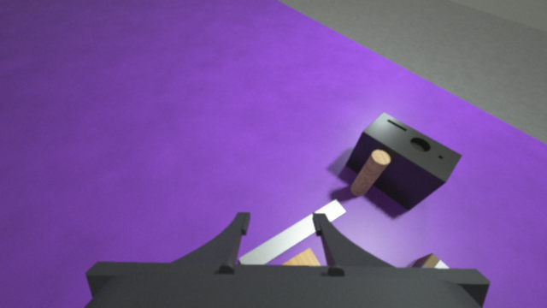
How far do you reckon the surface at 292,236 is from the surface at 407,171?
149 mm
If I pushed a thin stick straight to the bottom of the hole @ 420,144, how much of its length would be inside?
9 mm
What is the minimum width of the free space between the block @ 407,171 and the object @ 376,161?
12 mm
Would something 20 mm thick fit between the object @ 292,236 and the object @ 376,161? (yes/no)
yes
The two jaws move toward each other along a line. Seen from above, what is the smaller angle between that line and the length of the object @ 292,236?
32°
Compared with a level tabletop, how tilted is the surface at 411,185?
90°
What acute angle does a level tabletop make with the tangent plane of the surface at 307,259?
0°
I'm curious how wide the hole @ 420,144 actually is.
22 mm
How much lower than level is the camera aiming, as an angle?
52°
